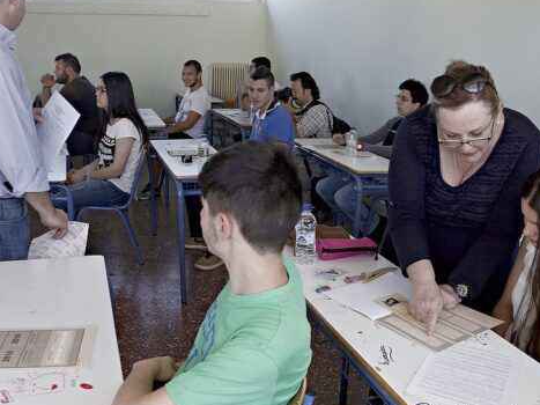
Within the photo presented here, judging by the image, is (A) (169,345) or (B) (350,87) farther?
(B) (350,87)

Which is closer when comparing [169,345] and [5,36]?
[5,36]

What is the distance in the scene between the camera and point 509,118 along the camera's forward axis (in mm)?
1675

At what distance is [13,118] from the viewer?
1.71 m

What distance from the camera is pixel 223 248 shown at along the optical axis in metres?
1.14

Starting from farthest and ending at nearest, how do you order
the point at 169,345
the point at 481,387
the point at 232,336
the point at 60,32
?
the point at 60,32 → the point at 169,345 → the point at 481,387 → the point at 232,336

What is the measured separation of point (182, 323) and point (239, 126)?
10.1ft

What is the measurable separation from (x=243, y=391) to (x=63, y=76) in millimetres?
5496

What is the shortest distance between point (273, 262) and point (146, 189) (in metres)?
4.88

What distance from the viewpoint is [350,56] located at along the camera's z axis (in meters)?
5.99

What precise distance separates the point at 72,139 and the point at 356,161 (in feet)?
8.83

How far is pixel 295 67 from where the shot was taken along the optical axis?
24.9 ft

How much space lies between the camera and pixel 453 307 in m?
1.65

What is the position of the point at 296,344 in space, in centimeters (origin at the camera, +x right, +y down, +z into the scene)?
(5, 26, 104)

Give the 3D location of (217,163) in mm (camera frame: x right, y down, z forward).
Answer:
(-104, -77, 1132)

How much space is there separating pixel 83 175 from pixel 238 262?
288 centimetres

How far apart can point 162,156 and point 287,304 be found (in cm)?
290

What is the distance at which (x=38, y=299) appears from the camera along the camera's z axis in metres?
1.56

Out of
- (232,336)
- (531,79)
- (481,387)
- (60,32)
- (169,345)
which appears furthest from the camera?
(60,32)

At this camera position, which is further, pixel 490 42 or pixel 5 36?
pixel 490 42

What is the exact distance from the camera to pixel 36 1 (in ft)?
24.5

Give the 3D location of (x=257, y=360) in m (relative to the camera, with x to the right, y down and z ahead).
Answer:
(-0.02, 0.27, 0.98)

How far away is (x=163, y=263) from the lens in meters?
3.89
